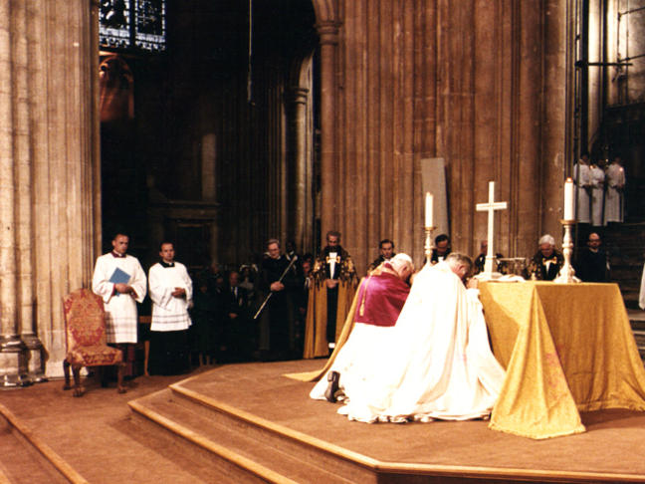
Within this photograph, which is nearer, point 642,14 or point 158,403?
point 158,403

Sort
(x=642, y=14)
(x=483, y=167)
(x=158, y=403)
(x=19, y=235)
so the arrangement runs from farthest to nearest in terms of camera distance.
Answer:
(x=642, y=14), (x=483, y=167), (x=19, y=235), (x=158, y=403)

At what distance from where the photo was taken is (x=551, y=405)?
477 centimetres

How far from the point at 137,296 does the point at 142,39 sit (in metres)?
9.79

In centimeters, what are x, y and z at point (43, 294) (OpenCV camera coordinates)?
(-319, 60, 834)

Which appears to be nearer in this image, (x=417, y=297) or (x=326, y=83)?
(x=417, y=297)

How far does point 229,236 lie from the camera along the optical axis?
15930 mm

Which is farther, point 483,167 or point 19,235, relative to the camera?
point 483,167

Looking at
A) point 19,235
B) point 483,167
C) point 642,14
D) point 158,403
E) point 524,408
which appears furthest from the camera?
point 642,14

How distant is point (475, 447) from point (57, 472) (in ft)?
9.62

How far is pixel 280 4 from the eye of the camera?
50.5 feet

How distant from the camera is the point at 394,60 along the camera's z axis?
10539mm

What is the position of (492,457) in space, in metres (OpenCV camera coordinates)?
(0.95, 1.21, 4.11)

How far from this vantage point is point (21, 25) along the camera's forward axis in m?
8.30

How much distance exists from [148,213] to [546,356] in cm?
1180

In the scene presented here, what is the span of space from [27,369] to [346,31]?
246 inches

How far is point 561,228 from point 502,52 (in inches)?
98.2

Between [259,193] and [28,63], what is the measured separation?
26.3 ft

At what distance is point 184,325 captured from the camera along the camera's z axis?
28.1 ft

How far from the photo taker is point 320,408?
5570 mm

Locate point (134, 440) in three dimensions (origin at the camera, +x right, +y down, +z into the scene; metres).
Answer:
(-1.52, 1.60, 5.91)

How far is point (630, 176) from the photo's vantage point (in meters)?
14.9

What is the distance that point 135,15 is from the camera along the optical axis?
53.9 feet
